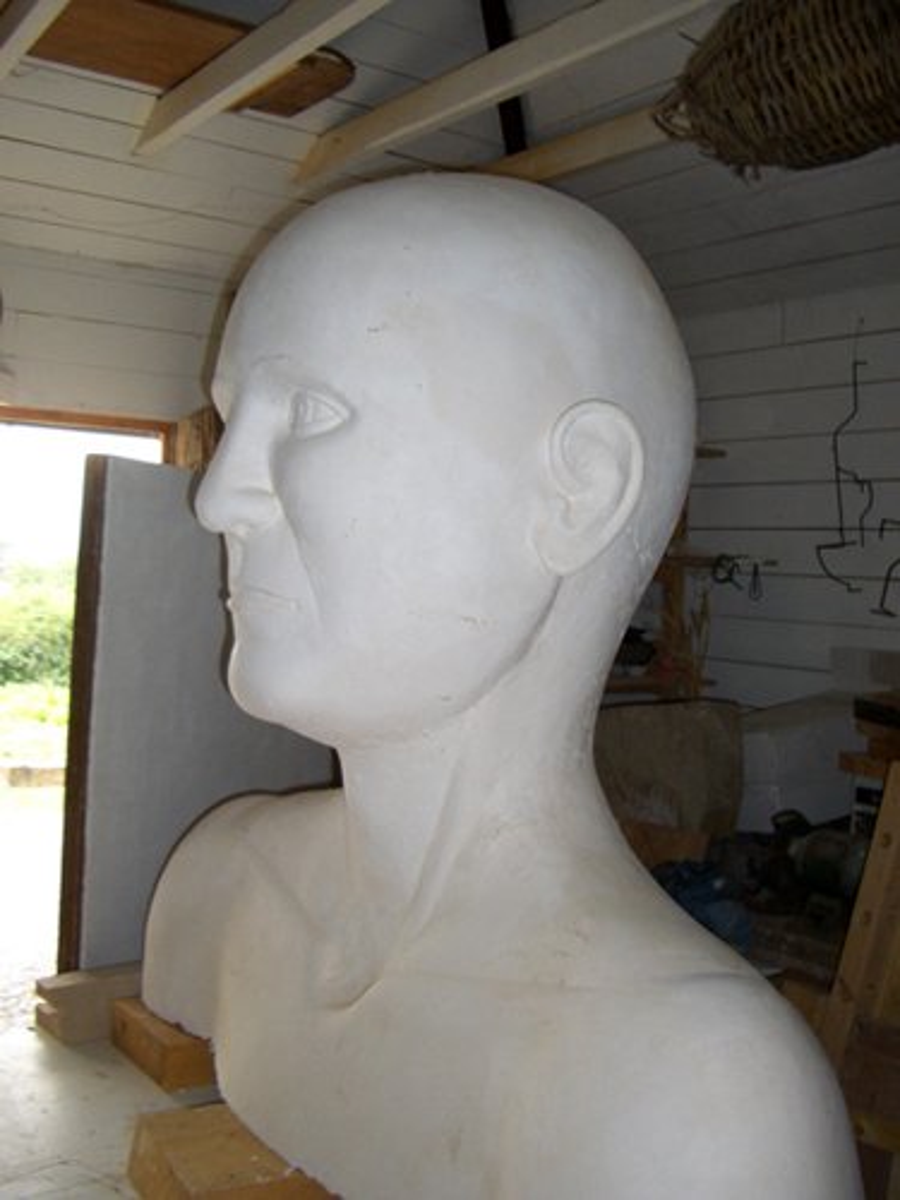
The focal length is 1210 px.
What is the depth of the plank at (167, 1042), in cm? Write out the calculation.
Edge pixels: (112, 1019), (214, 1084)
Actual span ≈ 33.4 cm
Span in the image = √((214 − 112)² + (1084 − 1019)²) = 121 px
Distance from the camera = focal length × actual span / span in the image = 1210 × 33.4 / 121 = 334.0 cm
